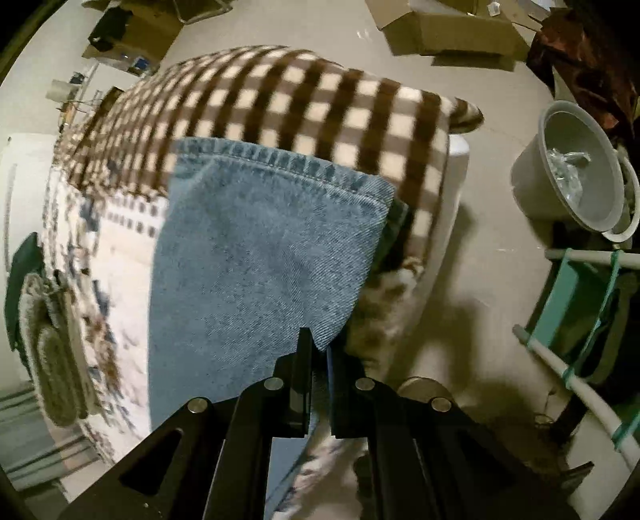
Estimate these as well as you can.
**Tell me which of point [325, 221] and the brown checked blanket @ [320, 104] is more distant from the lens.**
the brown checked blanket @ [320, 104]

